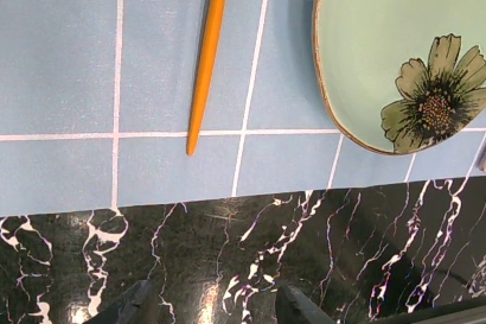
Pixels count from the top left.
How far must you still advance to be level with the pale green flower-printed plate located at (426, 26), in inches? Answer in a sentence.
Depth-wise, along the approach, the pale green flower-printed plate located at (426, 26) lies in front of the fingers by 8.8 in.
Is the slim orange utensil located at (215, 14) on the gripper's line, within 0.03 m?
yes
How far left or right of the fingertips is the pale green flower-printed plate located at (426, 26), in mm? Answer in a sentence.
In the left-right direction, the pale green flower-printed plate located at (426, 26) is displaced from the claw by 137 mm to the right.
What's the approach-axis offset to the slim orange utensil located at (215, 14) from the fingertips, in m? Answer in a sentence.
Only counting the approach direction, the slim orange utensil located at (215, 14) is forward of the fingertip plane by 0.164 m.
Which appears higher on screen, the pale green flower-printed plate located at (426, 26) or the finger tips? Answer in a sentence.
The pale green flower-printed plate located at (426, 26) is higher in the image.
